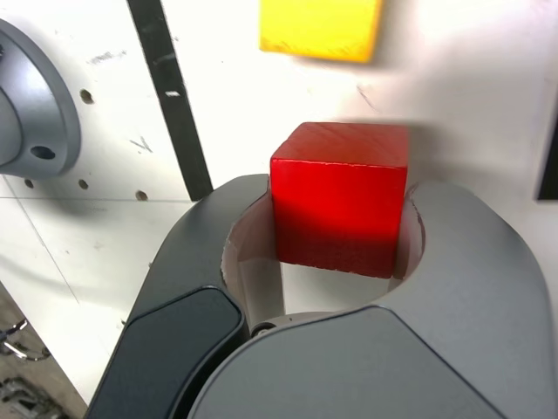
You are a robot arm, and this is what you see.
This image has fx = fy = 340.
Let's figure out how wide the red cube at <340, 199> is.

4 cm

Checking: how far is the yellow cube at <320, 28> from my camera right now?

11 cm

